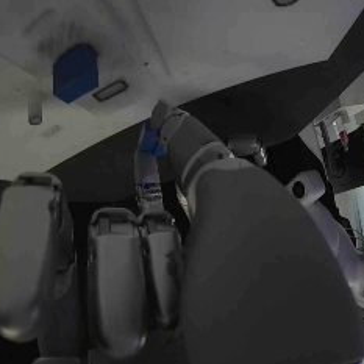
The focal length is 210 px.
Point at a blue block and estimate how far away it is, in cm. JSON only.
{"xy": [75, 72], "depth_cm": 8.6}
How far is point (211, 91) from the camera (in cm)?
19.5
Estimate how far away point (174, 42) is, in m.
0.115
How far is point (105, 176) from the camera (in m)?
0.347
